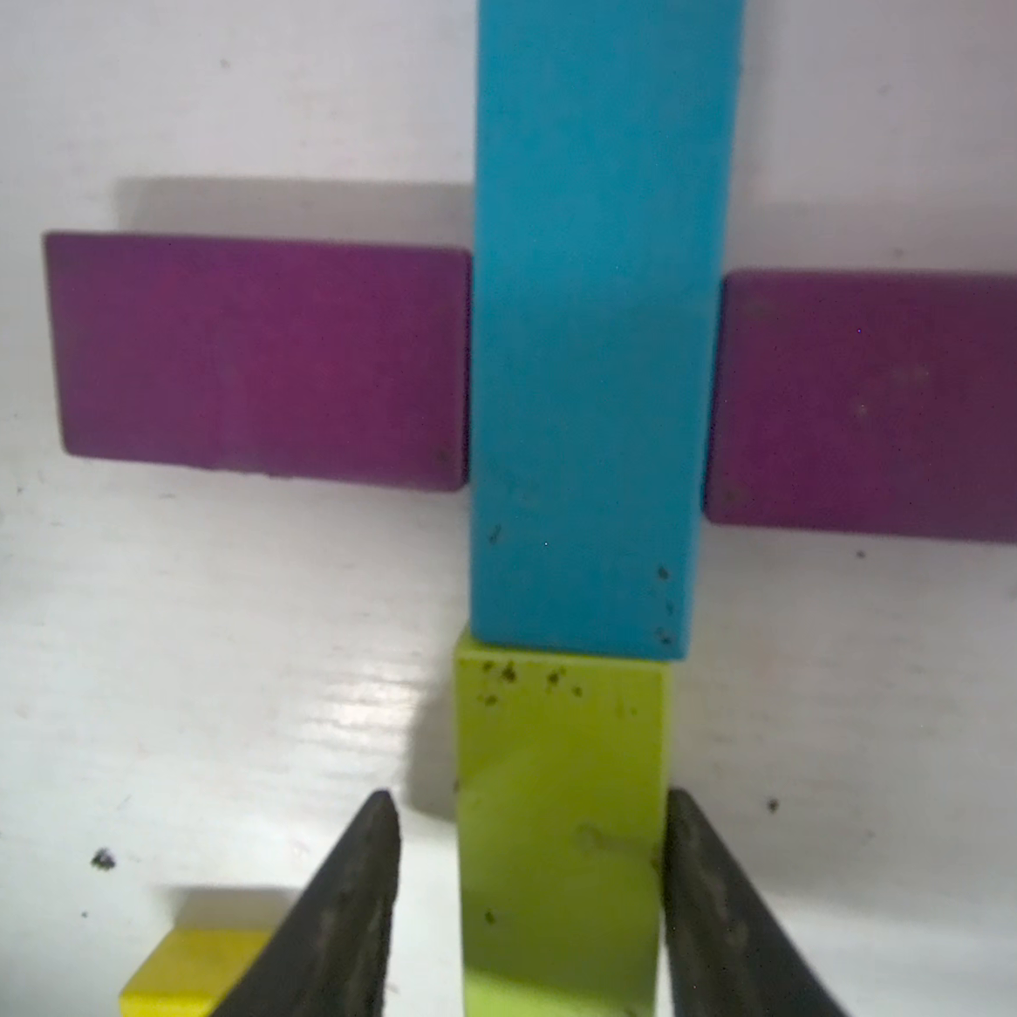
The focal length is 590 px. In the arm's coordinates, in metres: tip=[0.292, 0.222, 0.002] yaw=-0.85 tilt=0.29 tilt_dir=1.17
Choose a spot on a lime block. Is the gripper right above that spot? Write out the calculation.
Lime block: at (558, 787)
Where the gripper would land: (518, 825)
Error right in the picture: about 0.007 m
Error up in the picture: about 0.019 m
Picture right, in the arm's axes = (cos(yaw), sin(yaw)) = (cos(-0.85), sin(-0.85)) = (0.660, -0.751)
Picture up, in the arm's axes = (-sin(yaw), cos(yaw)) = (0.751, 0.660)
Move = error right * picture right + error up * picture up = 0.007 * (0.660, -0.751) + 0.019 * (0.751, 0.660) = (0.019, 0.007) m
Target = tip + move = (0.292, 0.222) + (0.019, 0.007) = (0.311, 0.229) m
Length of the move = sqrt(0.019^2 + 0.007^2) = 0.02025 m
Lined up (within 0.02 m)? 0.02025 >= 0.02, so no
